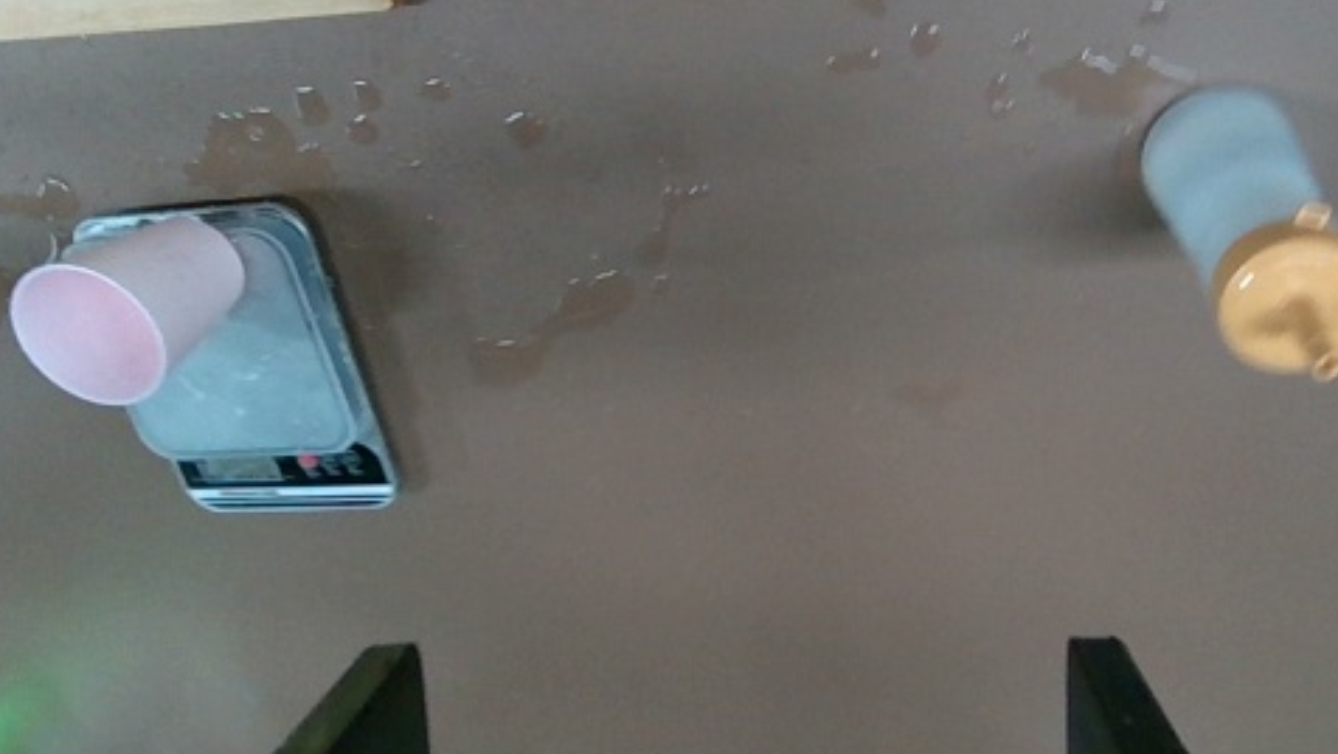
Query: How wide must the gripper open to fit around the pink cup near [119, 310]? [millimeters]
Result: 69 millimeters
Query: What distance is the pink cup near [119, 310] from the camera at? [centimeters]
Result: 50.6 centimeters
